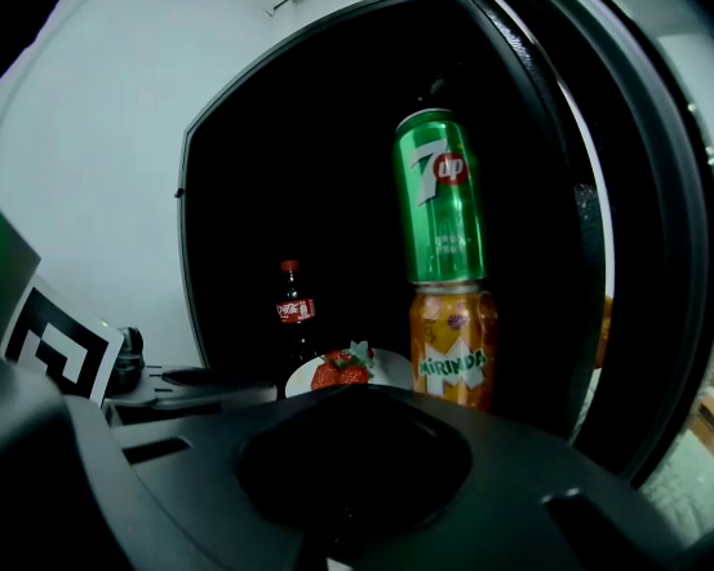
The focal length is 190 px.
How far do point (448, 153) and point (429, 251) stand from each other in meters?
0.055

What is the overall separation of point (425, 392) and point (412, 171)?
0.133 metres

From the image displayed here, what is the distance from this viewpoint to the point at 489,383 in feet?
0.309

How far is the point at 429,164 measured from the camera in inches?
3.62

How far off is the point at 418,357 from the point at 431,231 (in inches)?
2.95

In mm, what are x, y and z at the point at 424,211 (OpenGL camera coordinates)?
(36, 40, -99)

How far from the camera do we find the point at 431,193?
0.094 m

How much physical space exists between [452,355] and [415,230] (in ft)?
0.241

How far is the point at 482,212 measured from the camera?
90mm

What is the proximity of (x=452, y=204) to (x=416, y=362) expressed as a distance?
0.313ft

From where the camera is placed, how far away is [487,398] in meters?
0.095

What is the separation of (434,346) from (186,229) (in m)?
0.266

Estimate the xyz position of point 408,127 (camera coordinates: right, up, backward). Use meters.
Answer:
(0.030, 0.096, -0.098)

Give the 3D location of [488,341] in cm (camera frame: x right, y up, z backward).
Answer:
(7.3, -3.1, -9.3)

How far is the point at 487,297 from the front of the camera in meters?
0.096

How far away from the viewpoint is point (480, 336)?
0.092m

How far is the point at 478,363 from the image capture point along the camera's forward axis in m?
0.092

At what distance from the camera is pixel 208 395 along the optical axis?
9.8cm
